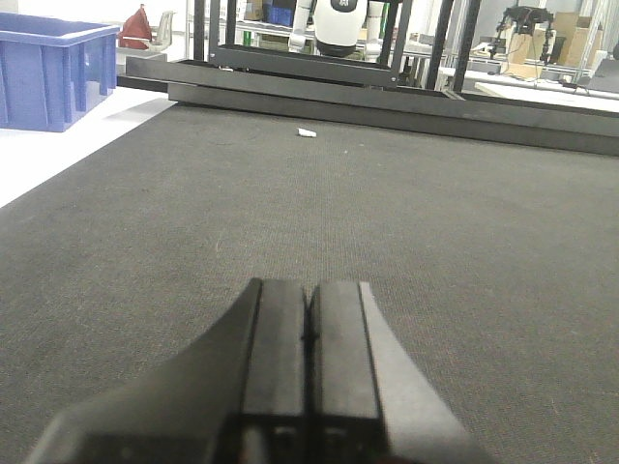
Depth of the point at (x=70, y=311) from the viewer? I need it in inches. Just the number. 12.8
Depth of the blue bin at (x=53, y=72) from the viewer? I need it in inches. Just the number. 30.8
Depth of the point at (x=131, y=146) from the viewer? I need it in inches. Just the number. 27.7
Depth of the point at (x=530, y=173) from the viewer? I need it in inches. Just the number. 31.8
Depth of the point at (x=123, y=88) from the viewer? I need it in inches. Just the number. 49.6
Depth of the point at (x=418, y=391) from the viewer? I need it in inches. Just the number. 3.1
